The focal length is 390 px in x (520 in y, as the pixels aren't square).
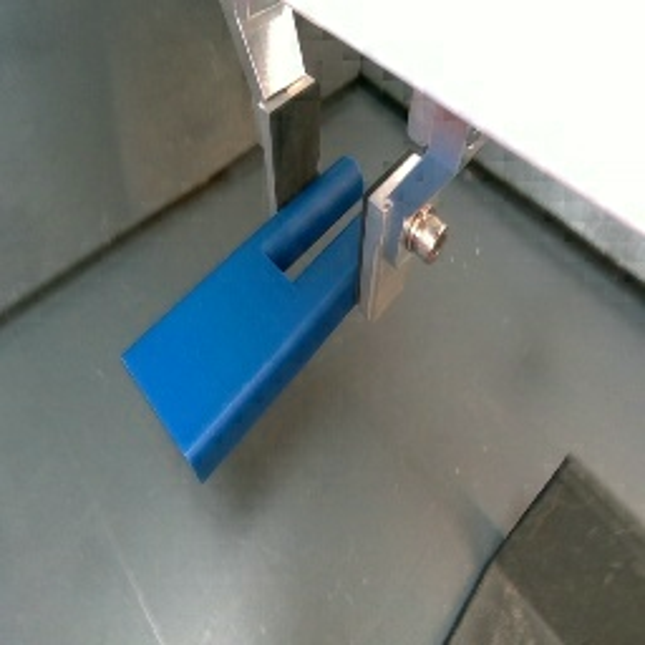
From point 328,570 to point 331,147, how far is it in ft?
0.640

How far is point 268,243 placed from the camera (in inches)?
5.42

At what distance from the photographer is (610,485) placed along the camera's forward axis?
0.168 metres

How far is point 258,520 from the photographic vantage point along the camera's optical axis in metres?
0.156

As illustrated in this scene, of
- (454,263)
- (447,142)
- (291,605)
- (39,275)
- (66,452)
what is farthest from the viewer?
(454,263)

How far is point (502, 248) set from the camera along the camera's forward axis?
227mm

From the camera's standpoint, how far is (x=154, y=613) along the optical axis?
0.460 ft

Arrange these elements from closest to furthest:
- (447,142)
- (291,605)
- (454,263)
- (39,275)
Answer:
(447,142) < (291,605) < (39,275) < (454,263)

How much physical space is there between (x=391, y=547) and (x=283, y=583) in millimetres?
43

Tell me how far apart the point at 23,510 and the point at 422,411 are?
6.60 inches

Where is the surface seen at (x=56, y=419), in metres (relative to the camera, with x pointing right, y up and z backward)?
(-0.113, -0.032, -0.171)

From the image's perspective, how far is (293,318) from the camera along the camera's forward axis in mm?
121

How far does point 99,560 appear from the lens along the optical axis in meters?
0.147

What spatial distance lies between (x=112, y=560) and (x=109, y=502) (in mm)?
17

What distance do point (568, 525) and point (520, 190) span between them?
156 millimetres

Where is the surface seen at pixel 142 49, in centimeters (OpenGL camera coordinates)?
(-9.2, 11.0, -20.8)

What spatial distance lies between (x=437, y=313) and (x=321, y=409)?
7.4cm

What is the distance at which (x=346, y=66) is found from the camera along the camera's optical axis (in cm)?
28.0

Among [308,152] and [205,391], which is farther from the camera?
[308,152]

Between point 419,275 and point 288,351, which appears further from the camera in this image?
point 419,275

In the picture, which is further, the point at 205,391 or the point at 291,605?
the point at 291,605

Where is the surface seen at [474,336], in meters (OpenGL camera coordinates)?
(0.081, -0.005, -0.199)

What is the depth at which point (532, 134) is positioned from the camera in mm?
60
